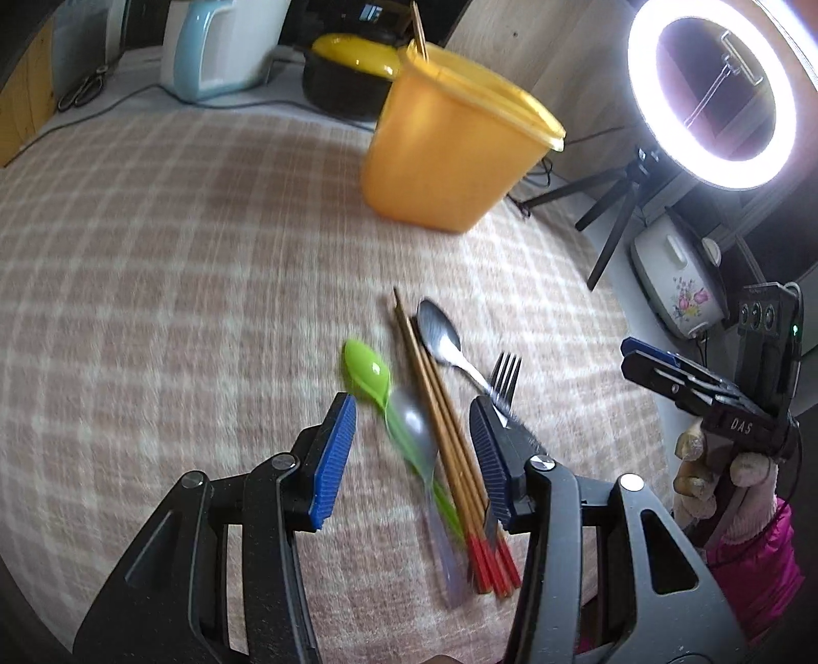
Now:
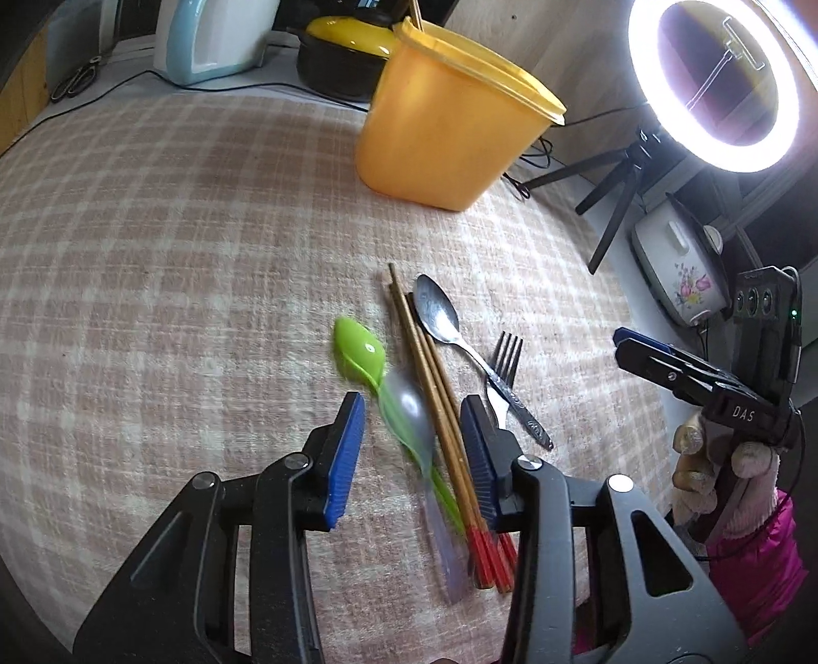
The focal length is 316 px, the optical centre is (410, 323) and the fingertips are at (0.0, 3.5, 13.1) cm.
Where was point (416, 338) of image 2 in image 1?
[420, 358]
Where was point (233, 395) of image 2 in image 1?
[247, 412]
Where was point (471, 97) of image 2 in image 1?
[473, 125]
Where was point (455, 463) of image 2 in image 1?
[456, 476]
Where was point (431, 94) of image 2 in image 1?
[435, 122]
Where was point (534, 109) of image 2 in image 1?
[534, 137]
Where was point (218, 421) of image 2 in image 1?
[233, 437]
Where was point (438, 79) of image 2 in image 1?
[442, 108]
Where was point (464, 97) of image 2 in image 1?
[467, 125]
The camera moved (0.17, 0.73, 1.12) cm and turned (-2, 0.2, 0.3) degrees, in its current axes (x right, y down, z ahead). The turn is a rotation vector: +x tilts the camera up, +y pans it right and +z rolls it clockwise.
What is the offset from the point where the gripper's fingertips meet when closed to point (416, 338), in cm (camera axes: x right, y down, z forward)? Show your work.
Same point in image 1: (420, 358)
Lens distortion: small
Corrected for the turn = (420, 358) rotated by (2, -0.2, -0.3) degrees = (419, 347)
Shift in y = 347 - 338 = 9 px, too small to triangulate
Depth by eye ≈ 19.7 cm
Right of the camera = (x - centre x) * depth / focal length = (416 - 410) * 19.7 / 316 = 0.4 cm
Down from the camera = (y - centre y) * depth / focal length = (338 - 323) * 19.7 / 316 = 0.9 cm
Offset = (right, down, depth) - fingertips = (0.4, 0.9, 19.7) - (0.0, 3.5, 13.1) = (0.4, -2.6, 6.6) cm
Would the fingertips close on that exact spot? no
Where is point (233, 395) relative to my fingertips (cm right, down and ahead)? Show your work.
Same point in image 1: (247, 412)
Lens distortion: too large to triangulate
Depth by eye ≈ 14.4 cm
Right of the camera ≈ -9.2 cm
Down from the camera ≈ 3.8 cm
Offset = (right, down, depth) - fingertips = (-9.2, 3.8, 14.4) - (0.0, 3.5, 13.1) = (-9.2, 0.3, 1.3) cm
Would the fingertips close on that exact spot? no
